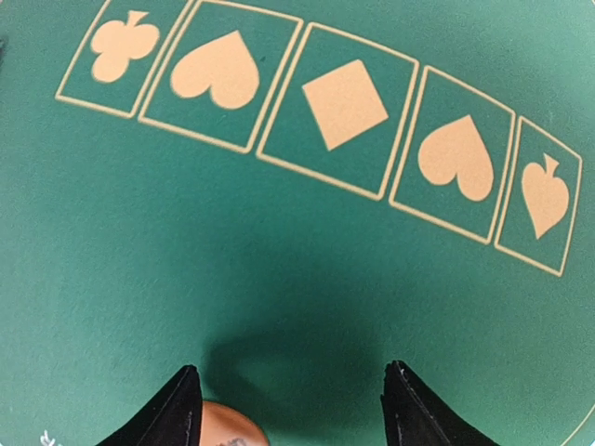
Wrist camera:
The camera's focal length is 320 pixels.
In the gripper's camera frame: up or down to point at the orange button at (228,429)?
Down
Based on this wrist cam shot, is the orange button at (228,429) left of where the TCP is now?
Yes
